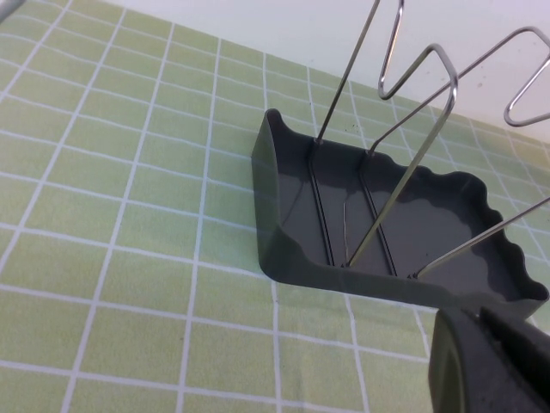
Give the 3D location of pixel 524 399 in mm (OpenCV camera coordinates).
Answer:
(37, 27, 76)

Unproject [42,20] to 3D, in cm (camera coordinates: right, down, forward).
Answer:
(-19.2, -16.1, 43.7)

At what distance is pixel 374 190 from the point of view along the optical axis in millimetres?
415

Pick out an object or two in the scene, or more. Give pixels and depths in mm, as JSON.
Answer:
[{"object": "rack", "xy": [413, 224], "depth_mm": 400}]

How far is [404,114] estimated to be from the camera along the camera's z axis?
21.26 inches

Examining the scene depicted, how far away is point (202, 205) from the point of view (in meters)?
0.335

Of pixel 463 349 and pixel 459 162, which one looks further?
pixel 459 162

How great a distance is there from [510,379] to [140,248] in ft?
0.776

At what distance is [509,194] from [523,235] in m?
0.059

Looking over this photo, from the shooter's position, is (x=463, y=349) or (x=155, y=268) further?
(x=155, y=268)

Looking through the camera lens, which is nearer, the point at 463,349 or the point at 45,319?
the point at 463,349

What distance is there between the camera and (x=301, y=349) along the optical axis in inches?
10.88

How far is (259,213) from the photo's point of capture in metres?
0.343

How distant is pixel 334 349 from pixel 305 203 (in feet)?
0.404

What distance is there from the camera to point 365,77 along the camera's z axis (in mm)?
554

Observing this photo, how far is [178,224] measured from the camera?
0.314 meters

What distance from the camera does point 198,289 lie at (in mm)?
282

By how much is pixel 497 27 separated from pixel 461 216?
21.9cm
